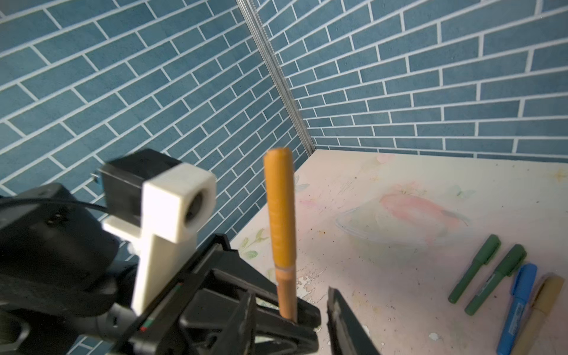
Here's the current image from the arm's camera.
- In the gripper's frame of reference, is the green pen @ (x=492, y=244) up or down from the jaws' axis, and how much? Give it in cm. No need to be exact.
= down by 15
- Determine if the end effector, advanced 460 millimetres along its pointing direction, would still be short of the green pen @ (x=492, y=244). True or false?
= false
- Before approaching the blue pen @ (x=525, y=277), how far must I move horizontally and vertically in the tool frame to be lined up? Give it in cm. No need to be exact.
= right by 35 and down by 16
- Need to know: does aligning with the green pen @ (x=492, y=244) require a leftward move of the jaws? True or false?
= false
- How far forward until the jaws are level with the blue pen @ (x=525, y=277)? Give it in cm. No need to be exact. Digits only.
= 14
